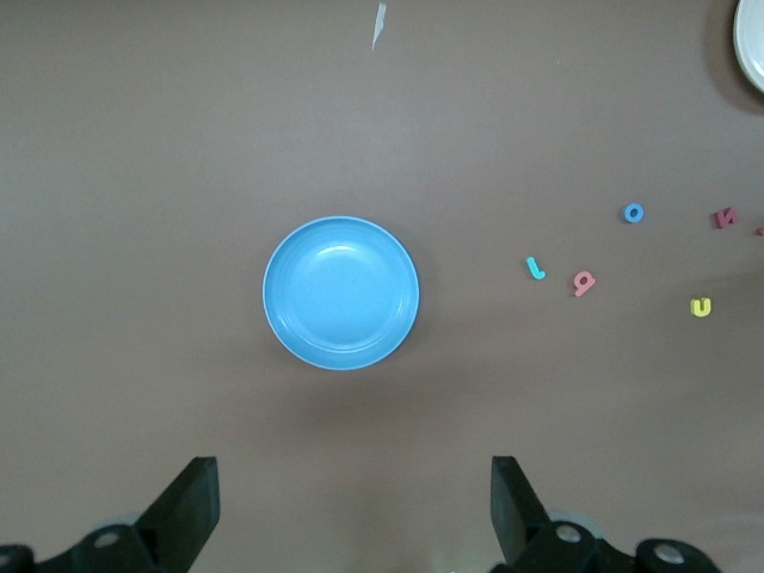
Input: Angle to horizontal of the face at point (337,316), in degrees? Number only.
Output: 2
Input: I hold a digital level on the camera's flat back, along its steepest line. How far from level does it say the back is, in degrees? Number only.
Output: 8
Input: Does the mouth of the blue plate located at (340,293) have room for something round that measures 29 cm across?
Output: No.
